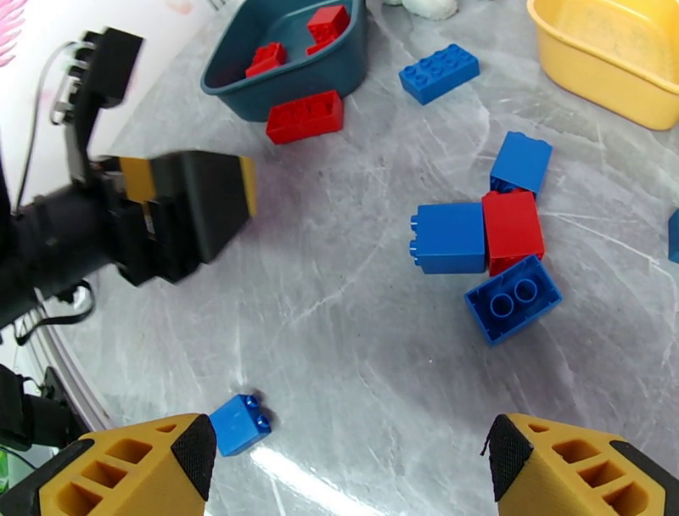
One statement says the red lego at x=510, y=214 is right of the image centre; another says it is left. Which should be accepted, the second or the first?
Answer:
the first
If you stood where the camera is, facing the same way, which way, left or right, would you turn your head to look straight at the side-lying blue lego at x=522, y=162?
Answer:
right
